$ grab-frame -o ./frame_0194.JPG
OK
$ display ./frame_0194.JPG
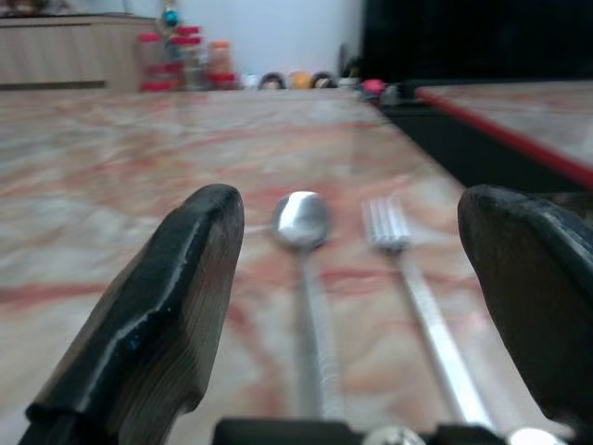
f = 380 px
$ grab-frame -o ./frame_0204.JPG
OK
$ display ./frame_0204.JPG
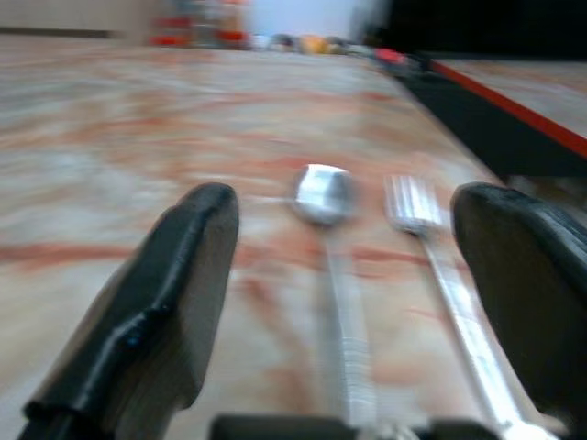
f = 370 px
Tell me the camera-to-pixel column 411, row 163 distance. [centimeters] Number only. 32.7
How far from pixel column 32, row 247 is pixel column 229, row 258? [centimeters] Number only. 17.4
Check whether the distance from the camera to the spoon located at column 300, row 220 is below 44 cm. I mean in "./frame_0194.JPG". yes
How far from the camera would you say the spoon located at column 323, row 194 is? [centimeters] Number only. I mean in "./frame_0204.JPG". 24.1
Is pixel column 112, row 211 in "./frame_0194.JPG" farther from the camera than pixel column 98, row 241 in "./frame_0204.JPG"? yes
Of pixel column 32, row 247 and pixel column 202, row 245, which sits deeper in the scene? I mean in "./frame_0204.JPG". pixel column 32, row 247
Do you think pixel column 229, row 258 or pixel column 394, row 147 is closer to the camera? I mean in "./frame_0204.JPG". pixel column 229, row 258
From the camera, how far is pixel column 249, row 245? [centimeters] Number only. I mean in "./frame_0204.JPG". 21.6
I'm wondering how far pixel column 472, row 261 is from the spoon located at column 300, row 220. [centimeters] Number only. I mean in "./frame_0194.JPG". 16.4
